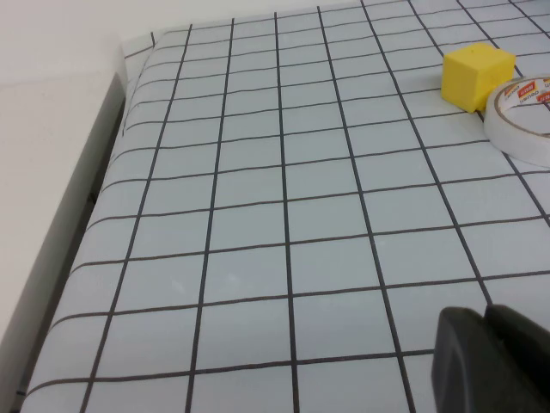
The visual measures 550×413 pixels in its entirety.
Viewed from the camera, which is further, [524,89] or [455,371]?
[524,89]

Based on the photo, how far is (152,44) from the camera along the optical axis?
590 millimetres

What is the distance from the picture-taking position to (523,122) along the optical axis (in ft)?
1.207

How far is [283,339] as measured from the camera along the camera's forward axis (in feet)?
0.836

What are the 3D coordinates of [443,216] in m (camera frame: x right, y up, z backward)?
(0.097, -0.003, -0.306)

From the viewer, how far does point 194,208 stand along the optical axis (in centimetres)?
34.0

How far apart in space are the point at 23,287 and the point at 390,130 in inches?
10.80

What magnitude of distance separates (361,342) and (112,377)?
4.69 inches

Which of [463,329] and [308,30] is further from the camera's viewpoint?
[308,30]

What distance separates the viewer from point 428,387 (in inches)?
8.99

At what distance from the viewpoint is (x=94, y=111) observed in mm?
532

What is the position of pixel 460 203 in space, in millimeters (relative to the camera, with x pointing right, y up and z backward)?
(109, 5, -313)

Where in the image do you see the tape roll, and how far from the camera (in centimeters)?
(516, 132), 33.2 centimeters

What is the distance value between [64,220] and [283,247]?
0.679 ft

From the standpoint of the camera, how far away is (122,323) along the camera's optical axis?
27.3cm

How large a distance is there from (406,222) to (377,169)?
5.5 cm

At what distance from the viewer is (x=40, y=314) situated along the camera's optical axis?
1.174 ft

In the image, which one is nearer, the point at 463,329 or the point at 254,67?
the point at 463,329
